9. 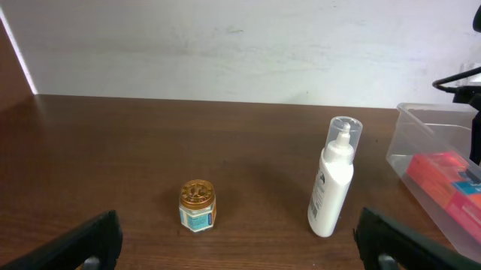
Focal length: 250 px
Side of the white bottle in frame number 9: right.
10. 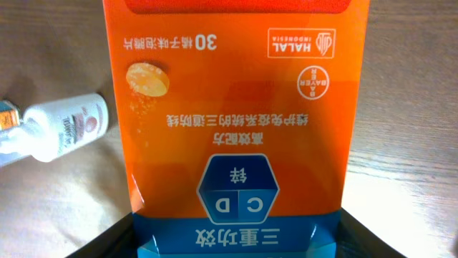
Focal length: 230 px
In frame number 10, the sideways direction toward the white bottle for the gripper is left.
